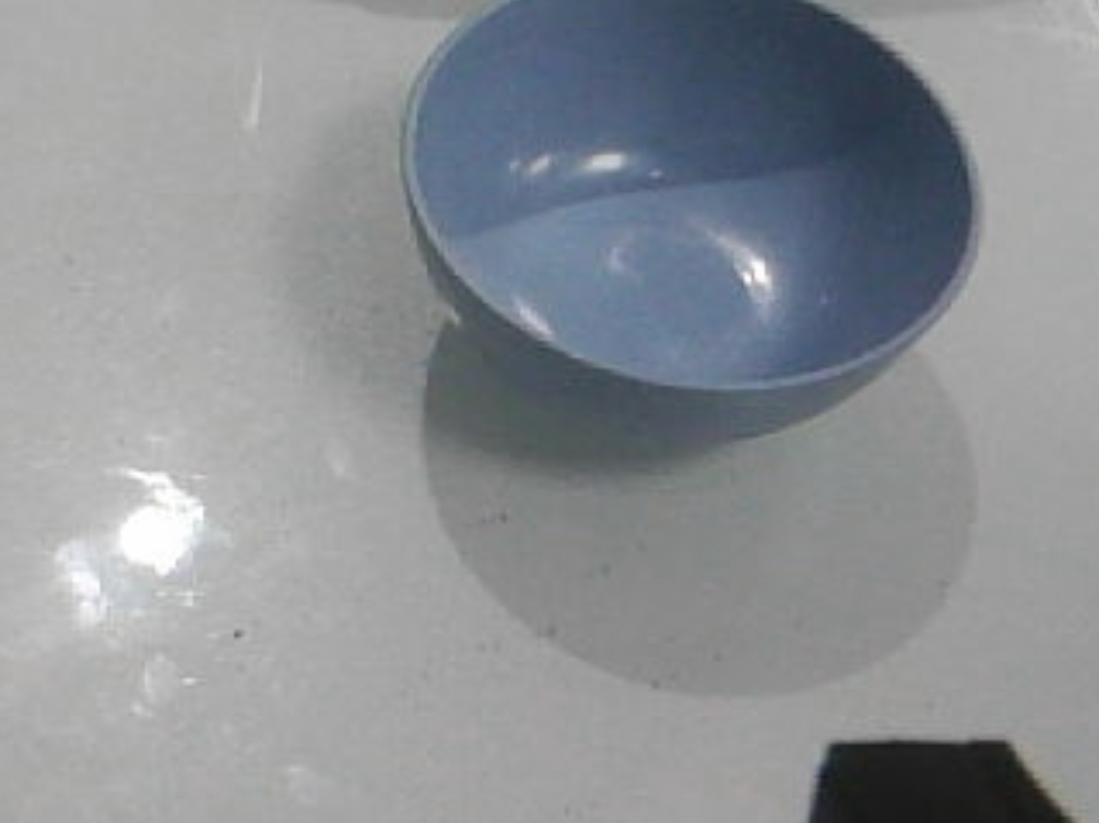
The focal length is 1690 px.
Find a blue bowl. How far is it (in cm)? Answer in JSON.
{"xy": [697, 204], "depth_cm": 45.4}
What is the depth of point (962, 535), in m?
0.409
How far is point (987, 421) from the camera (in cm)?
42.9
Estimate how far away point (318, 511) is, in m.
0.403
